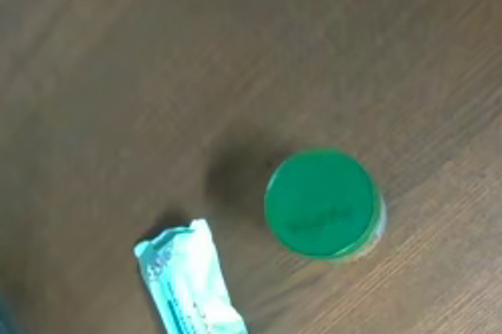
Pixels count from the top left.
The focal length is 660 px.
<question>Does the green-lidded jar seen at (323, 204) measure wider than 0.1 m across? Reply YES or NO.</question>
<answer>NO</answer>
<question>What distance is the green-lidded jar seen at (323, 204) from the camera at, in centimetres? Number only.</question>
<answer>38.9</answer>
